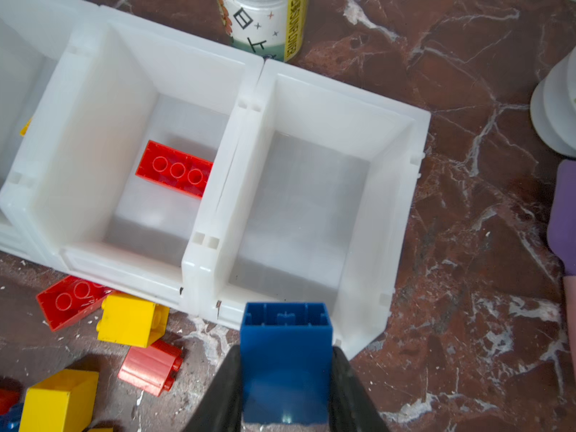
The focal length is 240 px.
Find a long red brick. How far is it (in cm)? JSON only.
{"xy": [174, 172], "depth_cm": 21.4}
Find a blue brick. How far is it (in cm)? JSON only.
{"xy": [286, 337], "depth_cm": 8.1}
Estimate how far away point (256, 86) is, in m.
0.166
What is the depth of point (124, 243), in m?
0.224
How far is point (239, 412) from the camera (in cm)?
8.3
